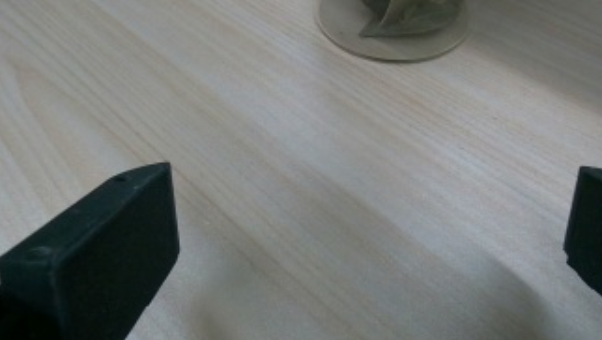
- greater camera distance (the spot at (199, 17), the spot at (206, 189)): The spot at (199, 17).
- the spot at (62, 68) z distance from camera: 159 millimeters.
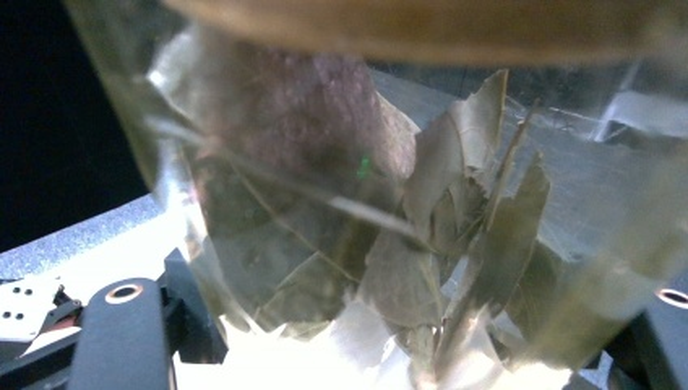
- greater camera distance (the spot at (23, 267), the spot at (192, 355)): The spot at (23, 267).
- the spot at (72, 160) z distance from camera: 998 millimeters.
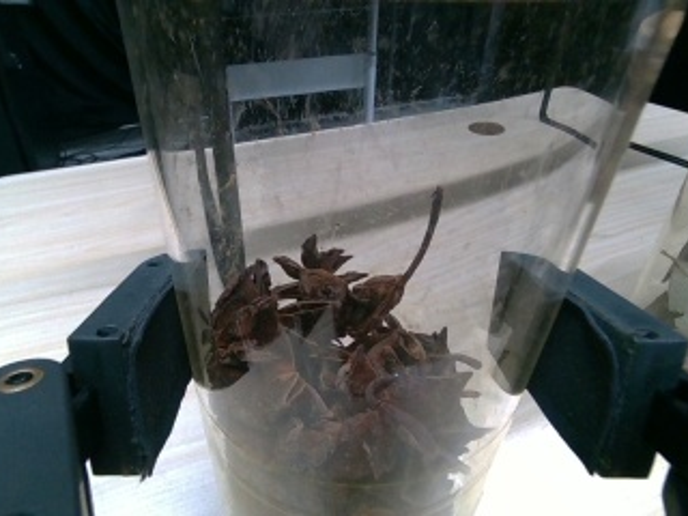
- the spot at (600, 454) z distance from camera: 76 millimeters.
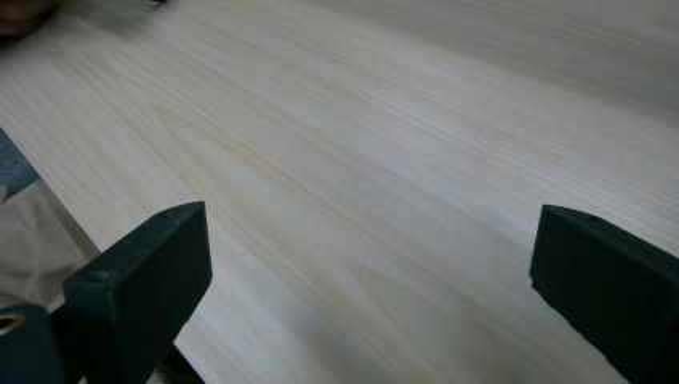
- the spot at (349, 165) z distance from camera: 158 millimeters.
